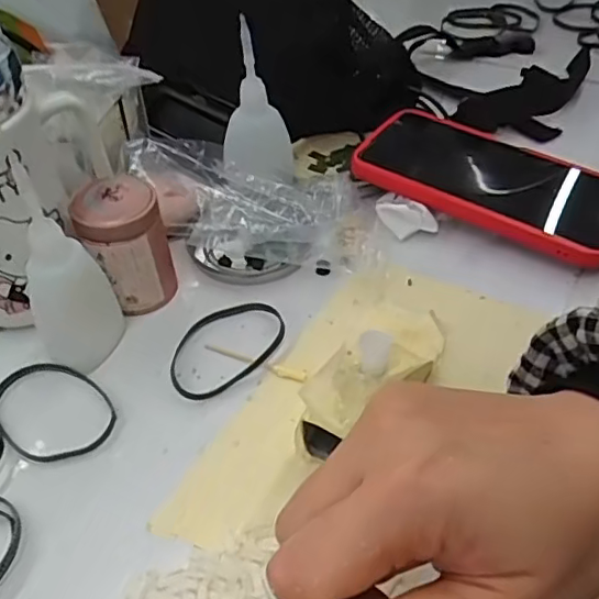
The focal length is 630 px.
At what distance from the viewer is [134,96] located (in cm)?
41.7

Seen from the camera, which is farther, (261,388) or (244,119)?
(244,119)

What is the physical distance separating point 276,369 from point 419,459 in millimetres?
161

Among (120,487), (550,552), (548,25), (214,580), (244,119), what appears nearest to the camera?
(550,552)

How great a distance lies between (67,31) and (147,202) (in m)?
0.223

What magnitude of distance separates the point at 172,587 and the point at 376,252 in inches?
8.31

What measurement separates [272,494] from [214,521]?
2.7 centimetres

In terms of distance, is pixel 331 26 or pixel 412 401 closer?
pixel 412 401

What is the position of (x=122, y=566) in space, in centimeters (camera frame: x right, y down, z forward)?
(-7.2, 10.8, 25.4)

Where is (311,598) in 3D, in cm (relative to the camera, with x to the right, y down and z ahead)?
(0.3, 7.7, 16.1)

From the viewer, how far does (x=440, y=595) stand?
164 mm

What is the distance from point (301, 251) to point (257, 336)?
0.064 m

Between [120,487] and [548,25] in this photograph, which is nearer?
[120,487]

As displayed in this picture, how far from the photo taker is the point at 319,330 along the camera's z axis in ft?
1.127

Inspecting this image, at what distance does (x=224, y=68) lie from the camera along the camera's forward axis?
502 millimetres

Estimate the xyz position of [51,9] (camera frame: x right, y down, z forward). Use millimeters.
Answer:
(-178, -208, 458)

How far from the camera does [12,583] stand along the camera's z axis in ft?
0.823

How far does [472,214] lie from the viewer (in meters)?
0.378

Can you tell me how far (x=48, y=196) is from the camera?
328mm

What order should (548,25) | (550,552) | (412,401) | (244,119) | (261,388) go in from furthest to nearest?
(548,25)
(244,119)
(261,388)
(412,401)
(550,552)

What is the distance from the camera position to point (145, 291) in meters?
0.349

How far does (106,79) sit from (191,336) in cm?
17.9

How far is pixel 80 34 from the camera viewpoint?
18.81 inches
